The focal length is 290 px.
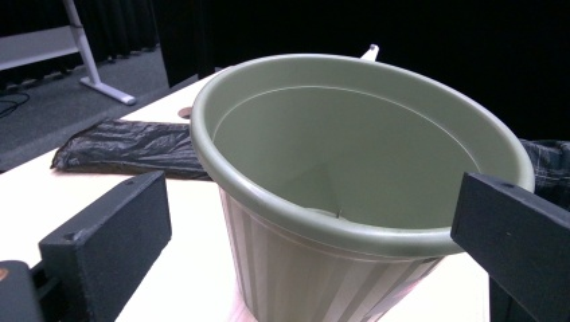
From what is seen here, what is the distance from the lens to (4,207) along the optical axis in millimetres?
352

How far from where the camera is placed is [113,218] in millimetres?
64

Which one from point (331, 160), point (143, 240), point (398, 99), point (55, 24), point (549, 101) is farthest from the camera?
point (55, 24)

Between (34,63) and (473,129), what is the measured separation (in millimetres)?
2567

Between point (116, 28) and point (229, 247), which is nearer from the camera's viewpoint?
point (229, 247)

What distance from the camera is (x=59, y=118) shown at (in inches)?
64.96

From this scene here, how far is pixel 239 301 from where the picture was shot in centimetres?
28.9

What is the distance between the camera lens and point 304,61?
27.7 cm

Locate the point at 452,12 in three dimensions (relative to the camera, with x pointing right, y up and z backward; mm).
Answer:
(453, 403, -784)

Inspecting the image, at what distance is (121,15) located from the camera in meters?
2.207

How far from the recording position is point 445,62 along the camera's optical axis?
850 mm

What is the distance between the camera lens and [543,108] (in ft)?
2.449

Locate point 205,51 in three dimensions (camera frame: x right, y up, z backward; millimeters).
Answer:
(-451, 619, -1638)

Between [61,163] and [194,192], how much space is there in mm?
186

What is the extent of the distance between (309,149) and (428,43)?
75.9 cm

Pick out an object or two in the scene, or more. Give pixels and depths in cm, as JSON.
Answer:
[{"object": "pot", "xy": [303, 267], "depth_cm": 16.0}, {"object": "bag", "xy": [127, 144], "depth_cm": 44.7}]

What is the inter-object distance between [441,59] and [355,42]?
0.366 metres

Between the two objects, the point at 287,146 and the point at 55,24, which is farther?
the point at 55,24
